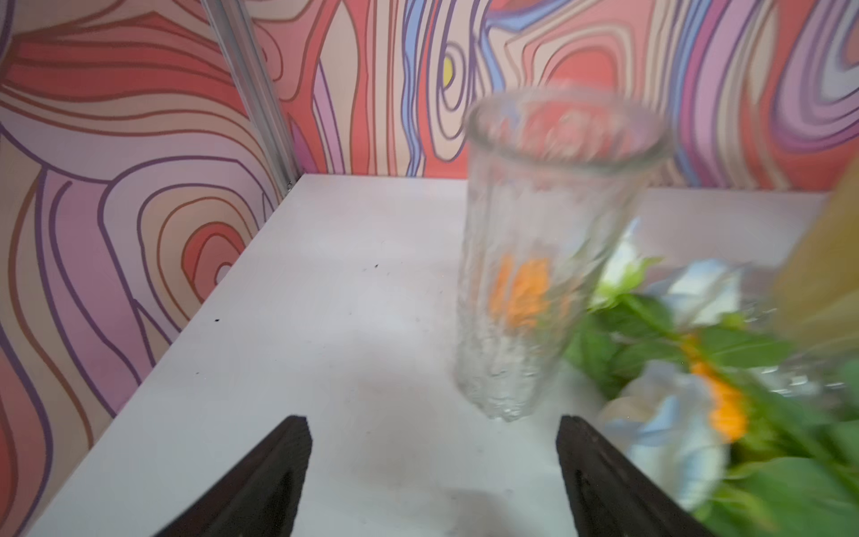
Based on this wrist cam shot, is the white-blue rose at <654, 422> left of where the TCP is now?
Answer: no
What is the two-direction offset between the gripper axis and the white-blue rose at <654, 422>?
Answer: right by 11.9 centimetres / down by 5.4 centimetres
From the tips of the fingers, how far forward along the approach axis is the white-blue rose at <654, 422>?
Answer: around 4.4 centimetres
